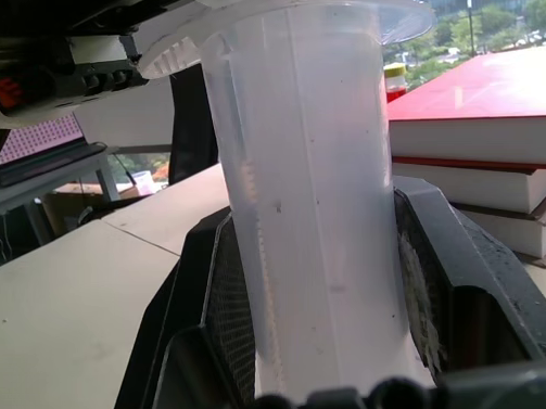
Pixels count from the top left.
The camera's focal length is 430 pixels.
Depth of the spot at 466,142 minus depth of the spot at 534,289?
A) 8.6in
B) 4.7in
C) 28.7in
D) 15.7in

A

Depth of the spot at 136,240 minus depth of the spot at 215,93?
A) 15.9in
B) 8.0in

A

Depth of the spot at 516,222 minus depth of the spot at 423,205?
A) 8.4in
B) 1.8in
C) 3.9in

A

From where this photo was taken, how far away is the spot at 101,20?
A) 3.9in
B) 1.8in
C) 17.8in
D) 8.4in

A

